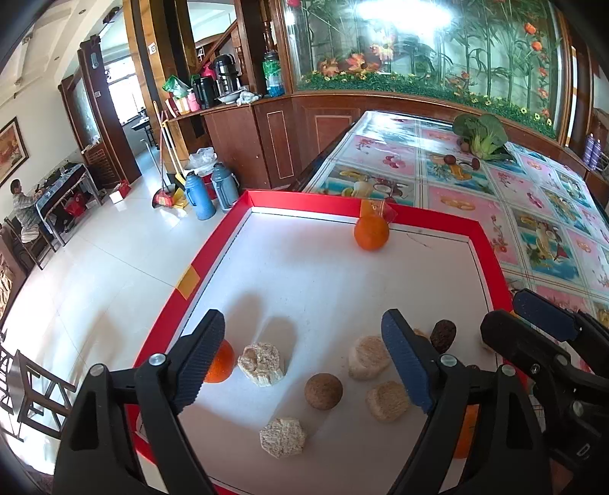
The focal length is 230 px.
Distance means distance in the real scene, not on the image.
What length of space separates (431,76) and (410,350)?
1.43 metres

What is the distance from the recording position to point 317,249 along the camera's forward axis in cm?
21.4

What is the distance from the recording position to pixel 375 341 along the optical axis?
0.395ft

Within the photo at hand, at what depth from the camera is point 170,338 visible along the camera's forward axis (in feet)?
0.49

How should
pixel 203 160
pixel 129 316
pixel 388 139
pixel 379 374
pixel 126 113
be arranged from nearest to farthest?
pixel 379 374, pixel 388 139, pixel 129 316, pixel 203 160, pixel 126 113

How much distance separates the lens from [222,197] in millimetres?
1452

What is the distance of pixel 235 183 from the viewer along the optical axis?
1.51 meters

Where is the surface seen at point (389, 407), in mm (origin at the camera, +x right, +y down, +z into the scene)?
(49, 87, 103)

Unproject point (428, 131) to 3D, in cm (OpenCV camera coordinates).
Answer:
(30.6, -29.0, 45.7)

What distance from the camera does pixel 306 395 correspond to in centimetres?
11.3

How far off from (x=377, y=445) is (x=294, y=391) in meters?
0.06

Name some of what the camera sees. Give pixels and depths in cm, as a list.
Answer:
- tiled floor (114, 259): 142.6 cm
- red-rimmed tray (305, 200): 24.0 cm
- orange (223, 362): 12.3 cm
- leafy green vegetable (482, 133): 32.2 cm
- brown ball (324, 385): 11.3 cm

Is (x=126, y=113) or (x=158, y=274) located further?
(x=126, y=113)

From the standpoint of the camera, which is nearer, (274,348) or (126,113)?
(274,348)

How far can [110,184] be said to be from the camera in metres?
2.62

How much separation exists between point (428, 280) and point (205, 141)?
2099 millimetres

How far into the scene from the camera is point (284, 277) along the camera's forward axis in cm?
19.4

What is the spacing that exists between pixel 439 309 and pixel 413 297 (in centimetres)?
2.5
